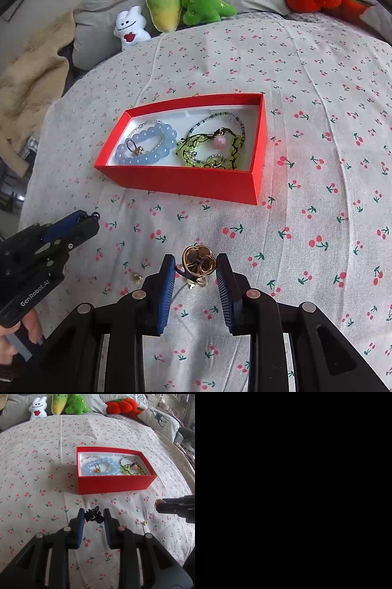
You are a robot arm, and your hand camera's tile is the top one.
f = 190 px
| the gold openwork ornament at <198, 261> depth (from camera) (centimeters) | 12.1 |
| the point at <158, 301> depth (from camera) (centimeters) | 6.8 |
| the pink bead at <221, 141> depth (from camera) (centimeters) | 16.1 |
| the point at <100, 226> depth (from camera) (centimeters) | 22.3 |
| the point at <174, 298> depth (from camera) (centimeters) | 15.4 |
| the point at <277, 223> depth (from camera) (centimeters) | 15.1 |
